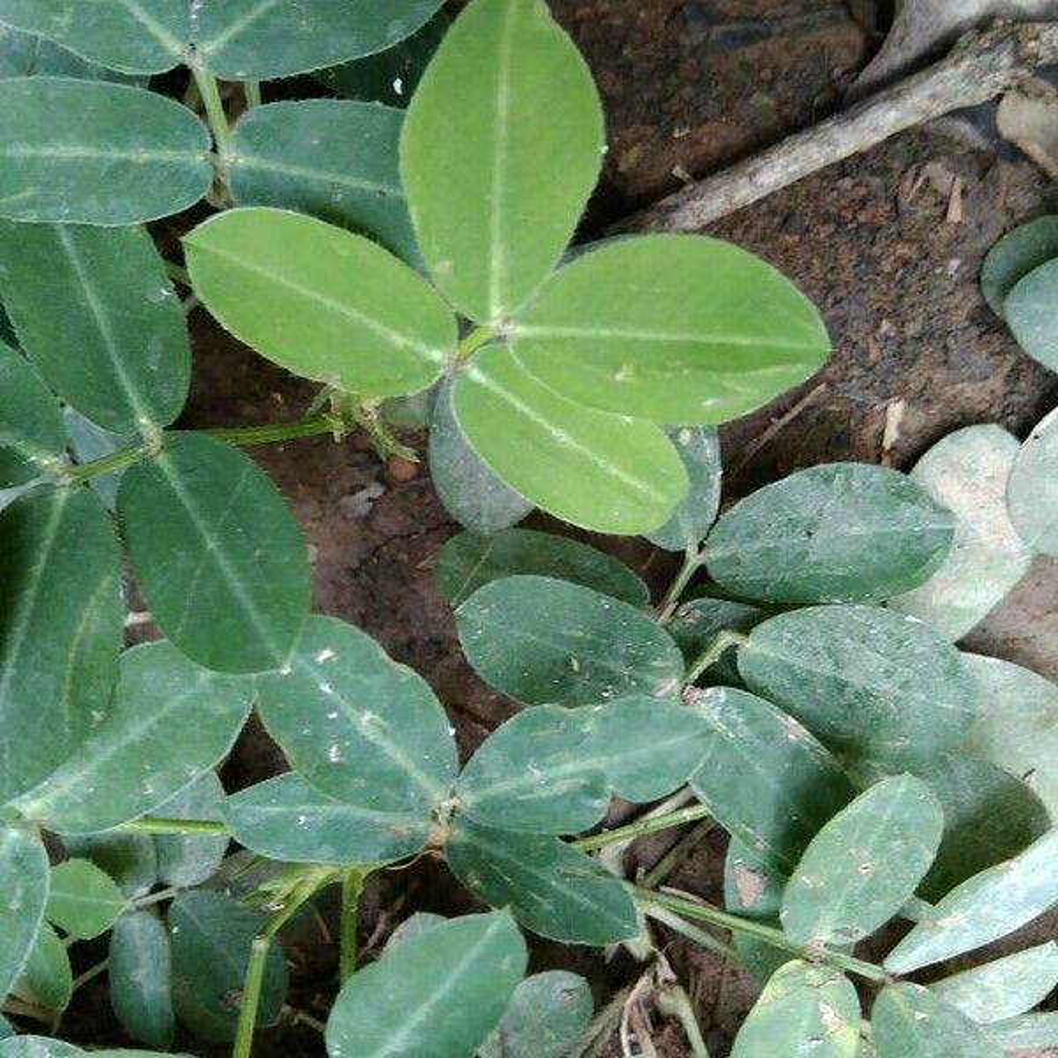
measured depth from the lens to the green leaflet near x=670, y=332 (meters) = 0.22
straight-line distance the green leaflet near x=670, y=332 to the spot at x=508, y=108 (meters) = 0.03
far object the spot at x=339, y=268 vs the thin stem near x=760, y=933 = thin stem near x=760, y=933
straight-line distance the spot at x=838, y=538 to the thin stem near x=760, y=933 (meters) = 0.06
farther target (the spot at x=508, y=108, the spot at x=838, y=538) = spot at x=838, y=538
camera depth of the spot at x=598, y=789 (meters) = 0.25
